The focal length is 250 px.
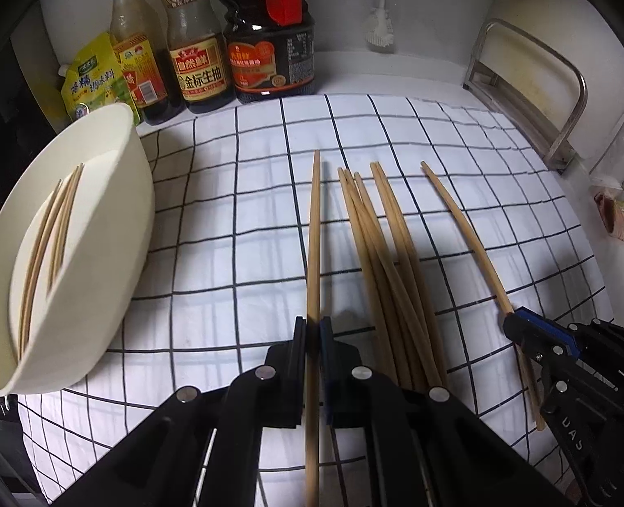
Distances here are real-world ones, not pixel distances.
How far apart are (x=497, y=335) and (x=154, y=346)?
0.778ft

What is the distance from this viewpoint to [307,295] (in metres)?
0.14

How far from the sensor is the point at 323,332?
10.5cm

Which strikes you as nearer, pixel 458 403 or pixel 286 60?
pixel 458 403

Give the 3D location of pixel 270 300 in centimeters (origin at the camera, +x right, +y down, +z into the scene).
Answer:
(-2.6, 2.9, 15.2)

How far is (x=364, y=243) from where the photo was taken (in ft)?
0.55

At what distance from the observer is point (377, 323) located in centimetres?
14.1

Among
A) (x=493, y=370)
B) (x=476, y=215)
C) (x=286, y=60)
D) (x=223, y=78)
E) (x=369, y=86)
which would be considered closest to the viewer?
(x=493, y=370)

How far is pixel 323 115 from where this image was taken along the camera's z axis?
0.729ft

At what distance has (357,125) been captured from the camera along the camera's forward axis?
21.9cm

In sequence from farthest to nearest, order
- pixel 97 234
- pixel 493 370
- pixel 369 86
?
pixel 369 86, pixel 493 370, pixel 97 234

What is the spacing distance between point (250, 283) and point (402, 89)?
334 millimetres

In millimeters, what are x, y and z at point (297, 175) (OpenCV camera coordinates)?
(-12, -64, 199)

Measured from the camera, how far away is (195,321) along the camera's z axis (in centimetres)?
14.5

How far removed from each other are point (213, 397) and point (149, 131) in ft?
1.13

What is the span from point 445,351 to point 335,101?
245 mm

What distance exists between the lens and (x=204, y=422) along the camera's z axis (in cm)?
6.0

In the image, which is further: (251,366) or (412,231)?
(412,231)

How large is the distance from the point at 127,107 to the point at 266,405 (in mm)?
232

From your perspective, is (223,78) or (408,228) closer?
(408,228)

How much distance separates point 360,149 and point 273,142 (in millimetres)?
80

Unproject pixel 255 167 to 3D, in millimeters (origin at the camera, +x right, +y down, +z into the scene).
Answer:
(-48, -75, 205)

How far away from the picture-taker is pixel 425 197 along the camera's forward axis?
0.19 metres
